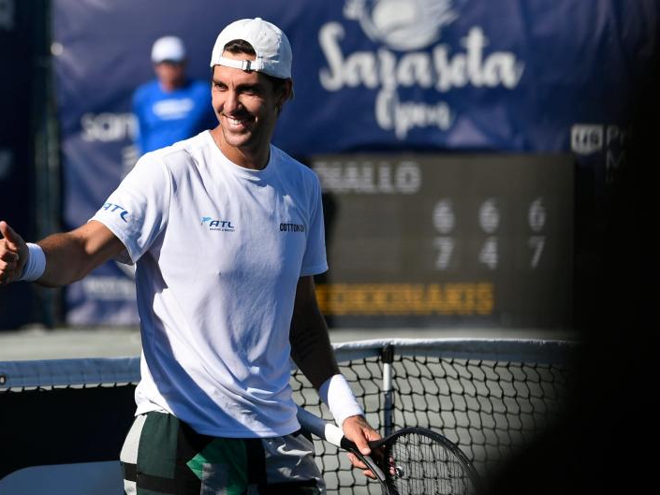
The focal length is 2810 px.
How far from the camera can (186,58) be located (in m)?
24.3

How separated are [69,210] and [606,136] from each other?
2166cm

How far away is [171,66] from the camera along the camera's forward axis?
73.8 ft

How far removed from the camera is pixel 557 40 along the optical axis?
25.5 m

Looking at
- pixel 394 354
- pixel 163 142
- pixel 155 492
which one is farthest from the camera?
pixel 163 142

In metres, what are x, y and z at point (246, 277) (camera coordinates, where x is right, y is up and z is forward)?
(-0.20, -0.07, 6.88)

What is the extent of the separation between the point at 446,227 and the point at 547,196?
3.10 feet

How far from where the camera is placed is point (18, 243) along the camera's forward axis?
595 centimetres

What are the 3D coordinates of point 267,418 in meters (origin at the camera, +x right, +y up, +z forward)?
(-0.15, -0.42, 6.89)

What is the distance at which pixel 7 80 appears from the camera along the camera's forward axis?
2445 cm

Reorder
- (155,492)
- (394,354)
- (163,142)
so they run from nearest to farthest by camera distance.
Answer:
(155,492) < (394,354) < (163,142)

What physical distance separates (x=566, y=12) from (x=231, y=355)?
19102mm

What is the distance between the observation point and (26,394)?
7.77m

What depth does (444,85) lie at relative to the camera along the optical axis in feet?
83.2

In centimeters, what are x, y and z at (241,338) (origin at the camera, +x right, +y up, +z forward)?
(-22, -22, 684)

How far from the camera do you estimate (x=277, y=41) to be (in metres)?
6.94

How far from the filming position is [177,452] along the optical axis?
6.72 m

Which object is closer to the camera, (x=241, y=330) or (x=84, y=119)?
(x=241, y=330)

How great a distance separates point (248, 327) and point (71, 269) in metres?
0.56

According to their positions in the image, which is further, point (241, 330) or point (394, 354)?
point (394, 354)

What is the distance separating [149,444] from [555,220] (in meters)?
18.1

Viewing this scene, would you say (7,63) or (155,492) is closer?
(155,492)

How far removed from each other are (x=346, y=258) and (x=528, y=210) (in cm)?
168
